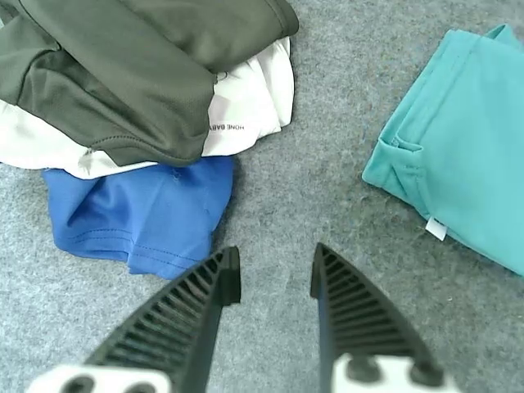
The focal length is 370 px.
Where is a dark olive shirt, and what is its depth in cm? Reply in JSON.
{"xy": [140, 66], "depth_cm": 22.9}
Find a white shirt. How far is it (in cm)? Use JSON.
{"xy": [250, 98], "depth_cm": 27.2}
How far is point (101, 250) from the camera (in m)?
0.284
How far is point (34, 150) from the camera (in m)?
0.258
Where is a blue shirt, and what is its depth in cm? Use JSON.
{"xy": [140, 209], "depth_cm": 25.3}
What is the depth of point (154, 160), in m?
0.250
